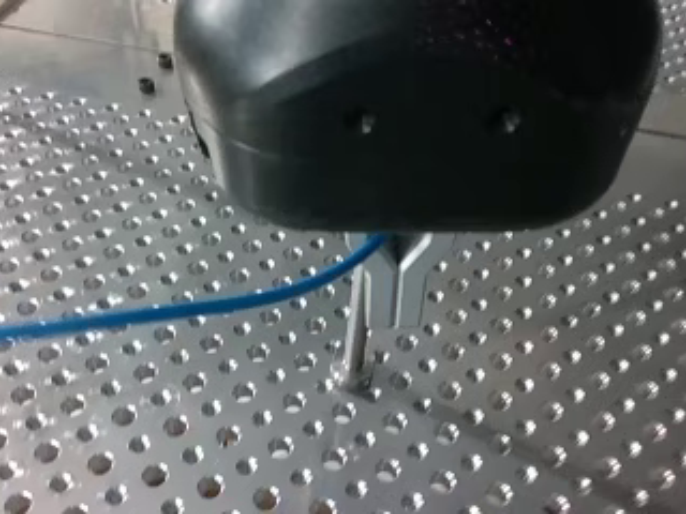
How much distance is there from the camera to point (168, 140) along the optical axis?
369 mm

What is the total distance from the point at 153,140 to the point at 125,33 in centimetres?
12.6

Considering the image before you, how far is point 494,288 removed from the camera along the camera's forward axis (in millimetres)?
302

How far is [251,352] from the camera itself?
0.267 meters

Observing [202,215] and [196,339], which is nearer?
[196,339]

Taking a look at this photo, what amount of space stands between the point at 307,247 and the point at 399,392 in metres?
0.089

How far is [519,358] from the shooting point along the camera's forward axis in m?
0.274

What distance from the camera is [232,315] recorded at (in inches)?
10.99

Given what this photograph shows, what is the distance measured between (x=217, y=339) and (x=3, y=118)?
205mm

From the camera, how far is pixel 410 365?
0.268 metres

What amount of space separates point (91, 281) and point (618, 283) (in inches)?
9.56

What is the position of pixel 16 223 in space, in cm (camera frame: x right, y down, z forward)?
(-15.5, -1.6, 31.1)

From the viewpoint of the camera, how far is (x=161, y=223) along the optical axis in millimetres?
318

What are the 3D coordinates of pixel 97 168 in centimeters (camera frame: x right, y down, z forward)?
(-12.9, -4.7, 34.5)

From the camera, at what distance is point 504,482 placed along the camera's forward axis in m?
0.234

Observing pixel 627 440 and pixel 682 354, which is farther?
pixel 682 354

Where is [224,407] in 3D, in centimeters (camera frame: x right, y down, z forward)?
(-4.5, 5.8, 24.8)

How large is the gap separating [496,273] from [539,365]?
2.12 inches

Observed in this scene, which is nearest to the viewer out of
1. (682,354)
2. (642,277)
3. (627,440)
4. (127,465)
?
(127,465)

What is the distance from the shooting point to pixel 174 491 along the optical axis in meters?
0.224

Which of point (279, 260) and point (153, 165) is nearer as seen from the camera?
point (279, 260)

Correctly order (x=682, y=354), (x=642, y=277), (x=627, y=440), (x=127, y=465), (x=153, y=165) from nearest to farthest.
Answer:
(x=127, y=465)
(x=627, y=440)
(x=682, y=354)
(x=642, y=277)
(x=153, y=165)

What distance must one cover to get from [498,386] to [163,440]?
0.132 meters
